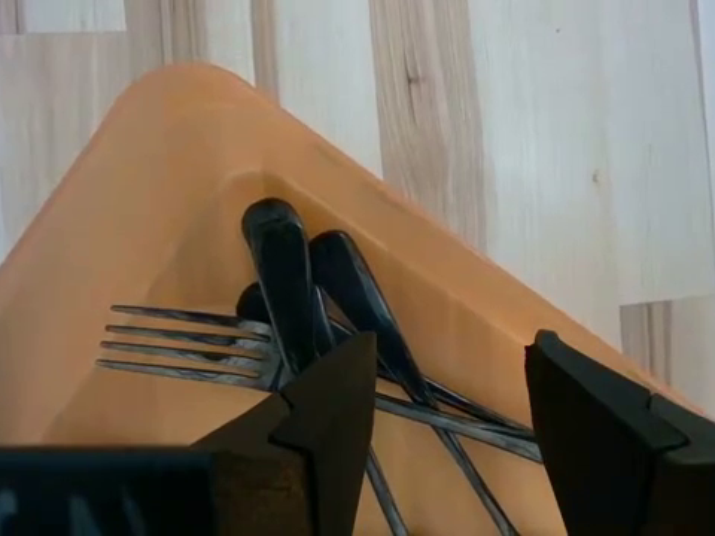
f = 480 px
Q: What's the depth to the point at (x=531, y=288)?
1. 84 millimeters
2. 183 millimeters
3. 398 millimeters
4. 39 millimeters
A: 2
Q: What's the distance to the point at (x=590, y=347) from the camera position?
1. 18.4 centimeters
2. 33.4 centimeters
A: 1
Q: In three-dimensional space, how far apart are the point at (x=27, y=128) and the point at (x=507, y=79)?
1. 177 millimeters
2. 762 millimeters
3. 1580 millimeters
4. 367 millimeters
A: 1
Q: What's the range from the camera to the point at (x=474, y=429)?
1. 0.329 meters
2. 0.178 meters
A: 2
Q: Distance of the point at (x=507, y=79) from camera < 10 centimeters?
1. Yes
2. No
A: 2
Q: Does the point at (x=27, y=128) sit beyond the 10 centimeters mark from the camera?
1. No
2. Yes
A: 2
